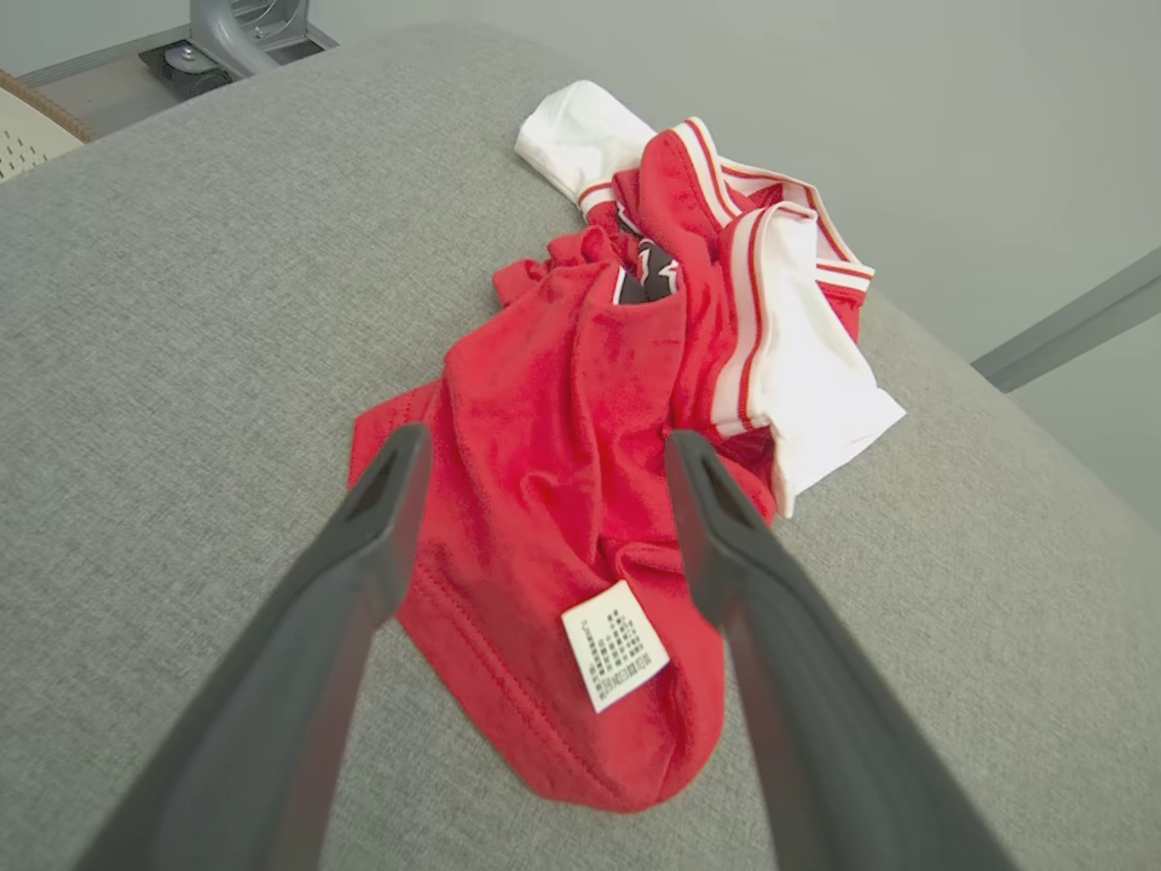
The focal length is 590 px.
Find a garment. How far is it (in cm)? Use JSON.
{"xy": [542, 521], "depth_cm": 15.9}
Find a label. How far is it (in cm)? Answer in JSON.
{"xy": [614, 644], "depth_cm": 14.9}
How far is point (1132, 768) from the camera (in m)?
0.240
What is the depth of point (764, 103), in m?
0.578
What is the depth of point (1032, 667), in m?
0.246
